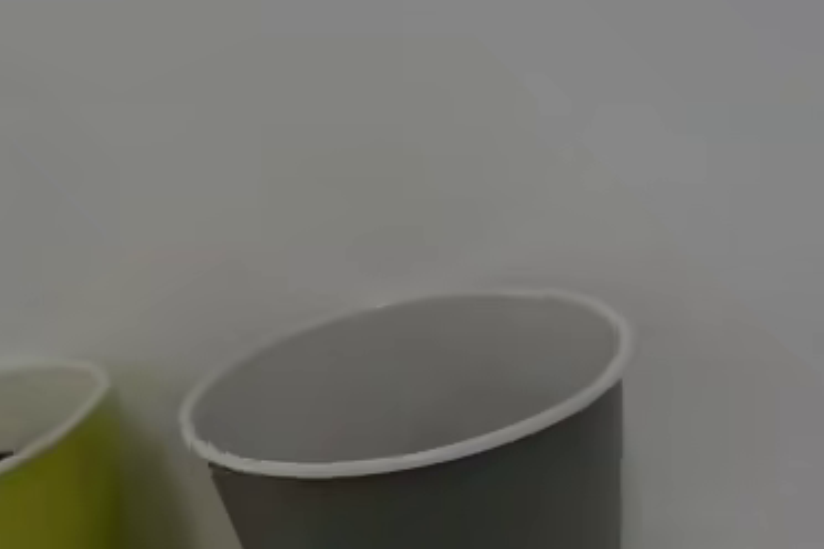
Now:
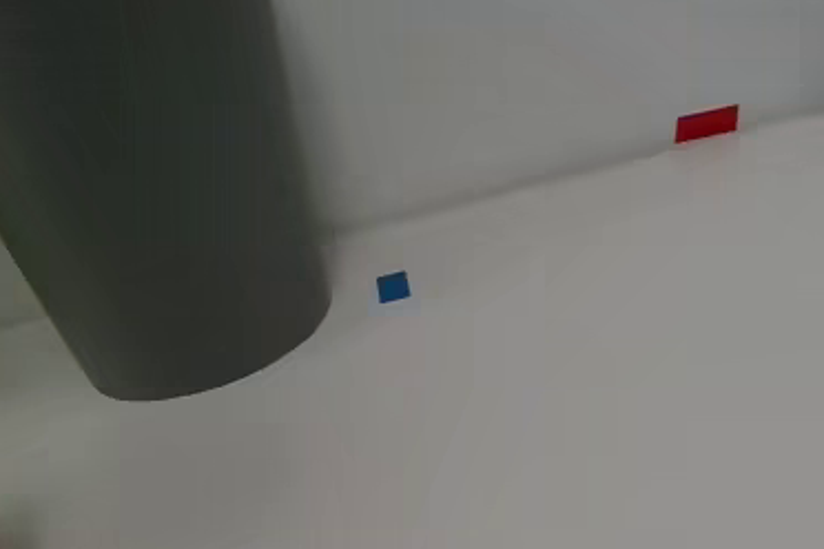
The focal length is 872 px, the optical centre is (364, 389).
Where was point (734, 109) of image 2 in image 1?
out of view
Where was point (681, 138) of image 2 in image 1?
out of view
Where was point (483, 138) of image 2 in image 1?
[796, 537]
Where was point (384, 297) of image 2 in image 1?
out of view
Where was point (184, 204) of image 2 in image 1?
out of view
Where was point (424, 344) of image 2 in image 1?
out of view
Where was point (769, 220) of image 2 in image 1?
out of view
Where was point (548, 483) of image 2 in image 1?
out of view
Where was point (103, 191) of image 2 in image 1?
out of view
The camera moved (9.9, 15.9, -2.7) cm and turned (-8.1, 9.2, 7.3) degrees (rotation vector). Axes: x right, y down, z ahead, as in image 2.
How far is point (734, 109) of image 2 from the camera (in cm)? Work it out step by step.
In image 1: out of view, so can't triangulate
Estimated depth ≈ 60.8 cm
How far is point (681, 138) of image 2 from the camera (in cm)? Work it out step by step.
In image 1: out of view, so can't triangulate
Estimated depth ≈ 61.6 cm
